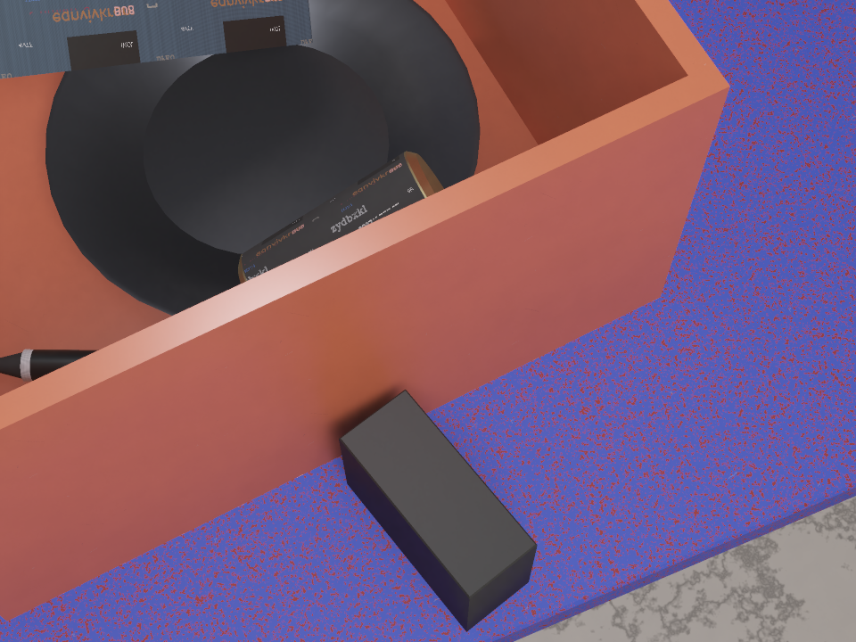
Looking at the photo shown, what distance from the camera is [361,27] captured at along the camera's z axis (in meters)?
0.90

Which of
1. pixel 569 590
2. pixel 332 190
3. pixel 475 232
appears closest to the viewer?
pixel 475 232

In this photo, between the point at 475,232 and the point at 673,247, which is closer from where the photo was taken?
the point at 475,232

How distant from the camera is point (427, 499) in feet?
2.35

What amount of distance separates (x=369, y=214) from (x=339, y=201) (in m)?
0.02

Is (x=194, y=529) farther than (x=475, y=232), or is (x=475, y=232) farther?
(x=194, y=529)

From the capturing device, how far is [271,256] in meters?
0.75

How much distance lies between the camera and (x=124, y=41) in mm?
781

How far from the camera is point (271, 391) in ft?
2.23

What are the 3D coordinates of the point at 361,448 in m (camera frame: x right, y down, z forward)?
(-0.033, 0.063, 0.727)

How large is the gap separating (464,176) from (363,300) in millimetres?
224

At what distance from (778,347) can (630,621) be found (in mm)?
801

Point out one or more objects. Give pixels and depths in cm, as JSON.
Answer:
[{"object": "box", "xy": [437, 509], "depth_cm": 71.4}]

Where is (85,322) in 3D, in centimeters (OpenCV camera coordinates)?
(-19.5, 0.1, 83.5)

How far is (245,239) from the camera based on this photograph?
851 millimetres

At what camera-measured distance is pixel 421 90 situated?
2.895 ft

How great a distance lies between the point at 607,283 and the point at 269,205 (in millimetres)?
210

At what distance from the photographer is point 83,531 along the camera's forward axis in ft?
2.34
